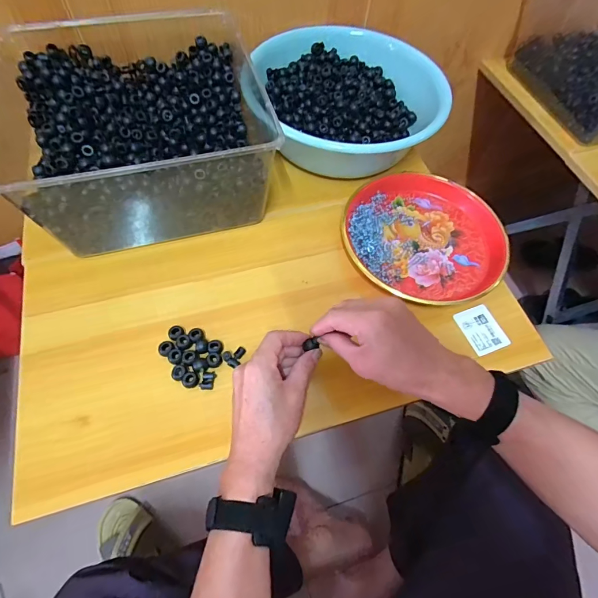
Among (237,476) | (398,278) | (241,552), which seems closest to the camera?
(241,552)

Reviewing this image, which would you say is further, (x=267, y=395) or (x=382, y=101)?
(x=382, y=101)

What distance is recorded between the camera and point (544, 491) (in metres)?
0.330

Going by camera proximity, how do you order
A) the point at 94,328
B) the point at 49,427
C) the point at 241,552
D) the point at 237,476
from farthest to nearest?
the point at 94,328 → the point at 49,427 → the point at 237,476 → the point at 241,552

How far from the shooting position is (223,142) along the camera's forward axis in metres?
0.544

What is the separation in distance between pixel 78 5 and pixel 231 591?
0.694 meters

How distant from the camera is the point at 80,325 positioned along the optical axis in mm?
431

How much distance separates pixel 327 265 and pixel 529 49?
0.617 meters

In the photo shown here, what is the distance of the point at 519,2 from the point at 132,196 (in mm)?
766

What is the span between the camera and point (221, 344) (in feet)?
1.419

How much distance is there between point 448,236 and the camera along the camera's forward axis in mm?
531

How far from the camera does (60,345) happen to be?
1.358 feet

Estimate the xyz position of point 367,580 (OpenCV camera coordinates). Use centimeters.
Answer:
(10.8, 44.7, 59.9)

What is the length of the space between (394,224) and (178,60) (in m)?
0.390

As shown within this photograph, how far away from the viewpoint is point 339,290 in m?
0.484

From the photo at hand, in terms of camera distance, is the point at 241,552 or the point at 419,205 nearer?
the point at 241,552

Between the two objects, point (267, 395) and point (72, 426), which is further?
point (72, 426)

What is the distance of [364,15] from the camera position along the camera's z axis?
62.2 centimetres

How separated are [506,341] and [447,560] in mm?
277

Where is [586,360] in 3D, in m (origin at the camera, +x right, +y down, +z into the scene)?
(0.528, 0.114, 0.692)

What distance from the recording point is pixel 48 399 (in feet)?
1.274

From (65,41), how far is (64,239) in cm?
30.2

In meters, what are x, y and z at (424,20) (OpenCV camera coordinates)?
(0.226, -0.502, 0.678)
